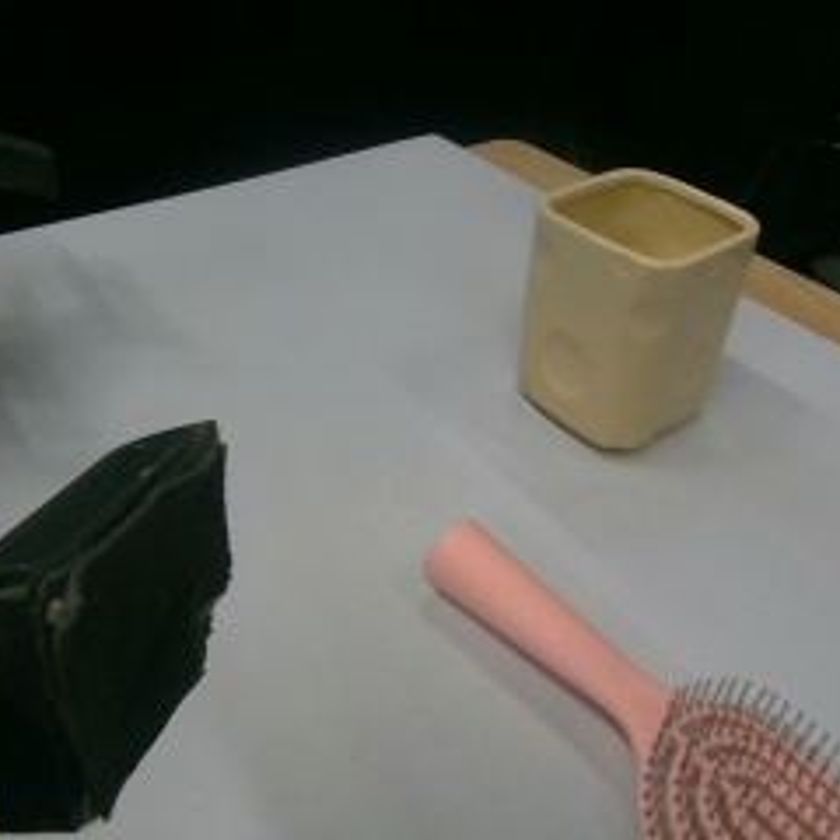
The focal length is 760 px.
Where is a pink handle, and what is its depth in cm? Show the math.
Pixel: (477, 575)
Edge pixels: (439, 540), (655, 728)
Size in the image = √((655 − 439)² + (728 − 540)²) = 286 px
True size ≈ 10.2 cm
Depth = focal length × true size ÷ size in the image = 760 × 10.2 ÷ 286 = 27.1 cm
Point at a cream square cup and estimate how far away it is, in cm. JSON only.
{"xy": [670, 292], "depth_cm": 31.3}
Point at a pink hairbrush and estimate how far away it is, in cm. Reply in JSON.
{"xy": [747, 775], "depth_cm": 24.1}
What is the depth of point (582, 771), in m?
0.258
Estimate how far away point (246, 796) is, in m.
0.245
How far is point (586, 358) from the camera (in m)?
0.351
